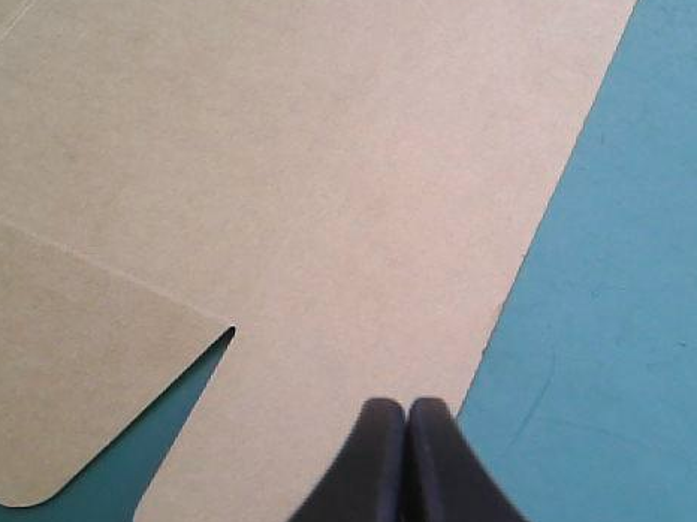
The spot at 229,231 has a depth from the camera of 337 millimeters.
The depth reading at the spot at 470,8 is 389 millimeters.
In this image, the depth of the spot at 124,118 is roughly 360 millimeters.
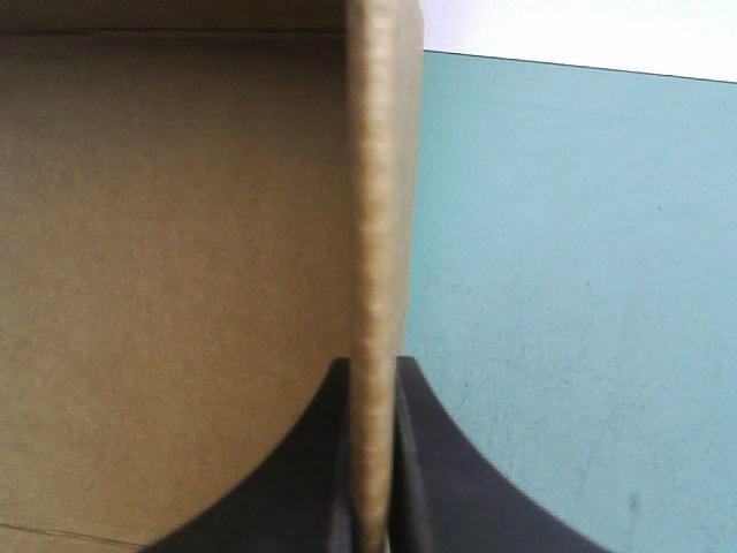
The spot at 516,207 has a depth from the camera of 458 millimeters.
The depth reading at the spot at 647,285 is 415 millimeters.
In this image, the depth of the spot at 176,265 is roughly 190 millimeters.
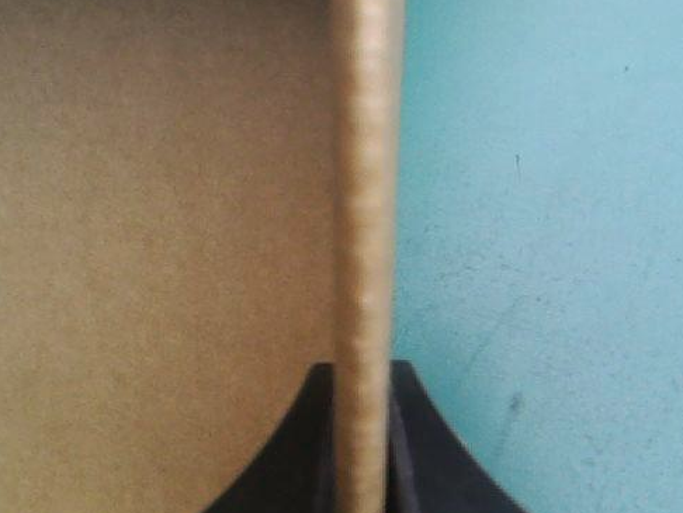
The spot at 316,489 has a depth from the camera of 81 millimeters.
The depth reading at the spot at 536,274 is 396 millimeters.
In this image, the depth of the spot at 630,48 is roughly 427 millimeters.
